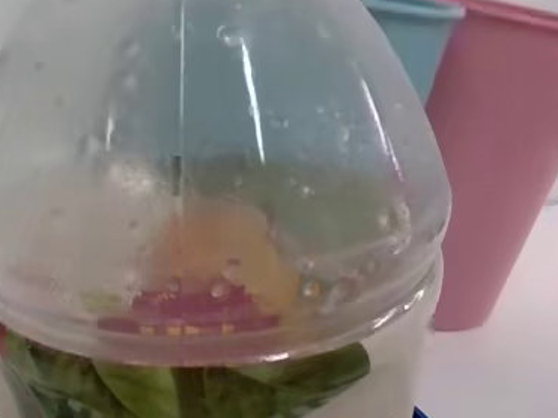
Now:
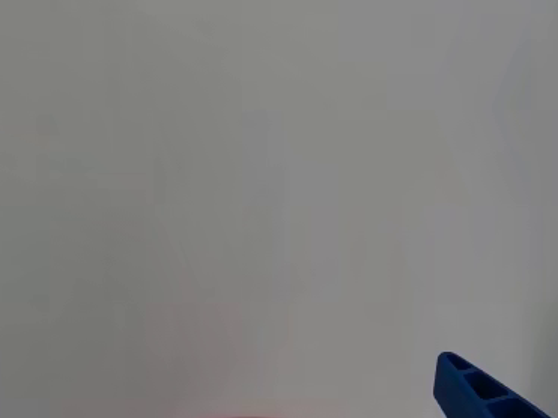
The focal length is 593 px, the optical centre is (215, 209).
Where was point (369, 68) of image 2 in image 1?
out of view
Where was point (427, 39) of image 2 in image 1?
out of view
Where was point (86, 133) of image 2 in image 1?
out of view
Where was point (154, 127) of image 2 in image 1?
out of view
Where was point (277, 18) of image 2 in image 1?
out of view
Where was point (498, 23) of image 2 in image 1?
out of view
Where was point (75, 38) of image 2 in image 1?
out of view
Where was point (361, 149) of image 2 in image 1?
out of view
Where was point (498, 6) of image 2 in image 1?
out of view
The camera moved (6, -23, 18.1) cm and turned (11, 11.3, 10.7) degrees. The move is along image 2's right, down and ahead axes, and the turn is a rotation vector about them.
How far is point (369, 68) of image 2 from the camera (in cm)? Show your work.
Same point in image 1: out of view, so can't triangulate
Depth ≈ 37.6 cm
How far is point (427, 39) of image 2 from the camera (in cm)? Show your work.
Same point in image 1: out of view, so can't triangulate
Depth ≈ 41.2 cm
